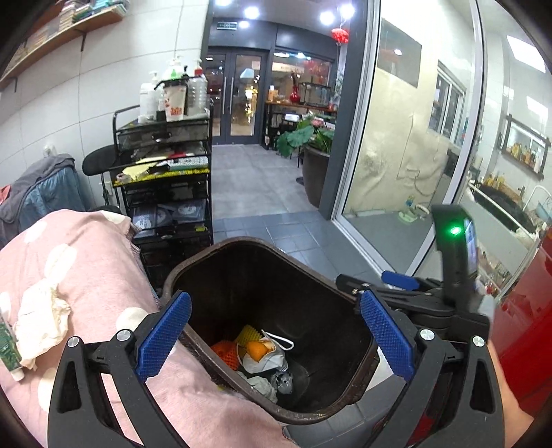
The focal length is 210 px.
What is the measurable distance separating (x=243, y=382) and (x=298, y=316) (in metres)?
0.23

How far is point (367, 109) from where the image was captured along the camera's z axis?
3.868ft

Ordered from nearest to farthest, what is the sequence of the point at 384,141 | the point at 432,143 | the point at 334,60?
the point at 384,141 → the point at 432,143 → the point at 334,60

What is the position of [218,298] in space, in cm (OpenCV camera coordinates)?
(-11.9, 13.8, 40.7)

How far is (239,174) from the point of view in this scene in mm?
2719

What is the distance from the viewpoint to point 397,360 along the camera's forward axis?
0.06 meters

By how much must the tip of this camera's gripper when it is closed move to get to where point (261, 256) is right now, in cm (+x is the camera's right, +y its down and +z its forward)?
(-2.8, 1.1, 25.4)

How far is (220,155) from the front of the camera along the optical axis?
3.42 meters

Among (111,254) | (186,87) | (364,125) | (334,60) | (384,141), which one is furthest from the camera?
(334,60)

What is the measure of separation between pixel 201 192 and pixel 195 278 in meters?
0.52

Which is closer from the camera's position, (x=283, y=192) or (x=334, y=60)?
(x=283, y=192)

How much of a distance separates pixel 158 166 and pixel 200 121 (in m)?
0.21

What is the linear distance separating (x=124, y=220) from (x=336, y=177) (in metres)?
1.43

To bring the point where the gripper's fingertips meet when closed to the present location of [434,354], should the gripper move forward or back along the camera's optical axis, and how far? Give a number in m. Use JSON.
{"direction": "back", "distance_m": 0.080}

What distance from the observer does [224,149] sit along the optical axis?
3.75 m

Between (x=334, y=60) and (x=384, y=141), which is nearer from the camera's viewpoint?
(x=384, y=141)

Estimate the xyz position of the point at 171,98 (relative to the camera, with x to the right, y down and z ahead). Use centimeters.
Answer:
(-33.0, -41.3, 50.4)

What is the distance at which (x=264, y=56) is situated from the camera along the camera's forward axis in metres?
3.13

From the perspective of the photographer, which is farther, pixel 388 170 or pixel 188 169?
pixel 388 170

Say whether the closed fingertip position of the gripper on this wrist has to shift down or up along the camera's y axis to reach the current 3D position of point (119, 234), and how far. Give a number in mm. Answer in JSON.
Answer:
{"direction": "up", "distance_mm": 28}

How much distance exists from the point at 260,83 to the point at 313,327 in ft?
14.34

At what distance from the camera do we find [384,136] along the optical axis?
1.37 metres

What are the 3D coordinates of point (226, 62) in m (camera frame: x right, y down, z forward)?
(-0.970, -3.241, 3.037)

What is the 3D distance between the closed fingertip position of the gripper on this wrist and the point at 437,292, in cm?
14.3

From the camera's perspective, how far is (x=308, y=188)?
2.13 meters

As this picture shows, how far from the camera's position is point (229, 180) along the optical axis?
2.54 metres

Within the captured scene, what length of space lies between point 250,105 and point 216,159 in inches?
60.10
